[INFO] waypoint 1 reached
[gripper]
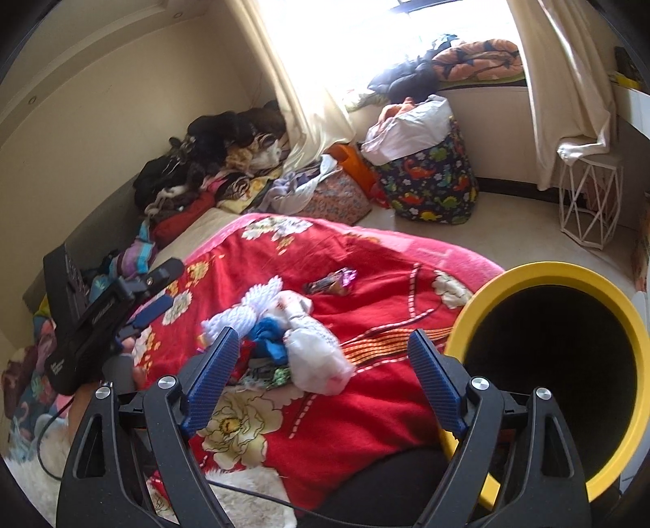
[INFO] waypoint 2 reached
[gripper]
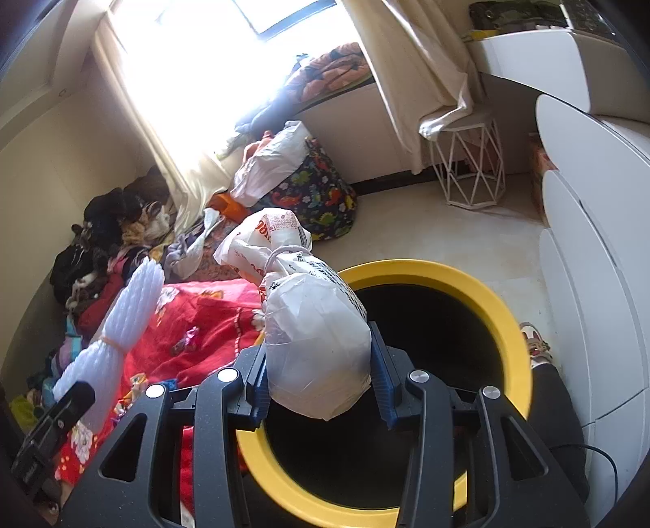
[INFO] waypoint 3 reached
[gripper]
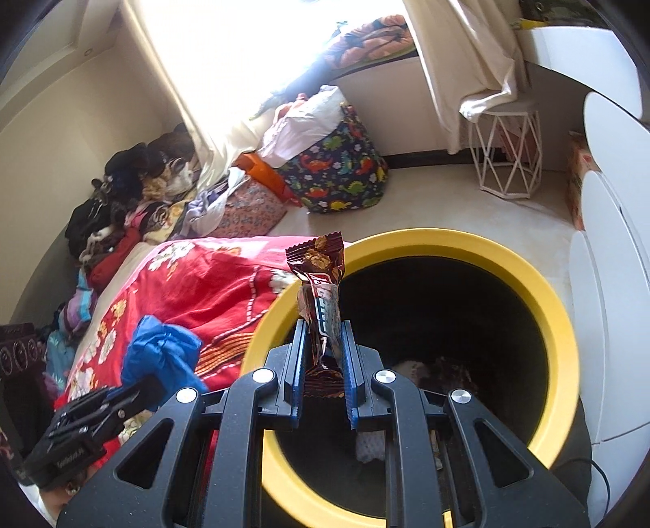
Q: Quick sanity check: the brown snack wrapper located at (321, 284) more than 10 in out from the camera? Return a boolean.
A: False
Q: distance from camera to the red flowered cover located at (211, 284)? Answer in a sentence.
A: The red flowered cover located at (211, 284) has a depth from the camera of 14.8 in.
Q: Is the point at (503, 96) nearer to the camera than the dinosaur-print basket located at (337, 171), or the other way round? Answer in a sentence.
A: Of the dinosaur-print basket located at (337, 171) and the point at (503, 96), the shallower in depth is the point at (503, 96).
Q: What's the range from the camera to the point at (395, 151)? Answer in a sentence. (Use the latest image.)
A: The camera sees the point at (395, 151) at a depth of 50.3 in.
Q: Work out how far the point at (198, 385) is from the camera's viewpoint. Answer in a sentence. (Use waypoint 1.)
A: The point at (198, 385) is at a depth of 2.9 in.
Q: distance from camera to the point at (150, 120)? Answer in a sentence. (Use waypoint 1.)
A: The depth of the point at (150, 120) is 65.4 in.
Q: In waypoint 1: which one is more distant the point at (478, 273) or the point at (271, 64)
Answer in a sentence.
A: Given the point at (478, 273) and the point at (271, 64), the farther one from the lens is the point at (271, 64).
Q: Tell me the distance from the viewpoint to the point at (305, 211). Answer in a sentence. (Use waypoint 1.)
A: The point at (305, 211) lies at roughly 54.9 in from the camera.
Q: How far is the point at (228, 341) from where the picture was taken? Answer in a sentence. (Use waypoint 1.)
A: Along the camera's viewing axis, the point at (228, 341) is 4.2 in out.
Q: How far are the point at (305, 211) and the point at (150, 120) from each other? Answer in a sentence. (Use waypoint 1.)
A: The straight-line distance between the point at (305, 211) and the point at (150, 120) is 76.5 in.
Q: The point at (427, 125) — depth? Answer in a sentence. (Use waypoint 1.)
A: As far as I can tell, the point at (427, 125) is 34.7 in from the camera.
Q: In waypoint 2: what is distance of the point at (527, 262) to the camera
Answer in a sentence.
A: From where the picture was taken, the point at (527, 262) is about 26.3 in away.
